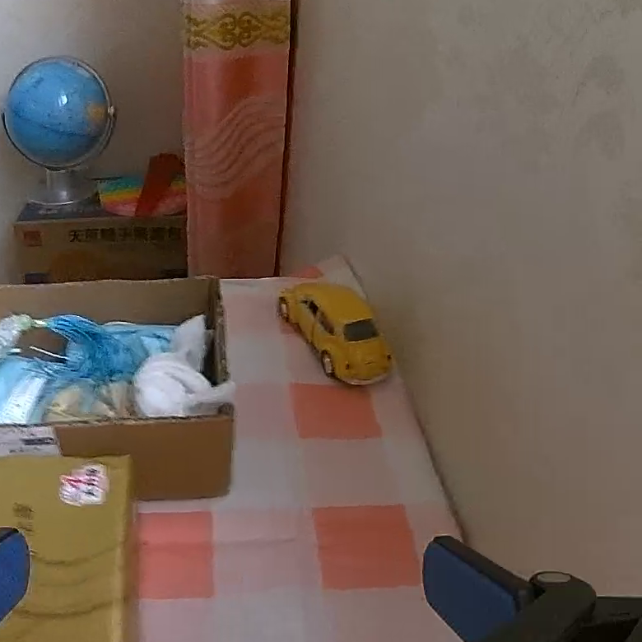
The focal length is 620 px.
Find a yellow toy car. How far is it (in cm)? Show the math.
Position in the image: (329, 316)
Edges: (314, 349), (368, 307)
Apparent span = √((368 − 314)² + (349 − 307)²) = 68 px
Actual span ≈ 4.9 cm
Depth = focal length × actual span / apparent span = 620 × 4.9 / 68 = 44.7 cm
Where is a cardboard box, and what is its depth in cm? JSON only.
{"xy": [178, 457], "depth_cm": 31.7}
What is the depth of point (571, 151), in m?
0.213
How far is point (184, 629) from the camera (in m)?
0.281
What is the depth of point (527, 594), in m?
0.086
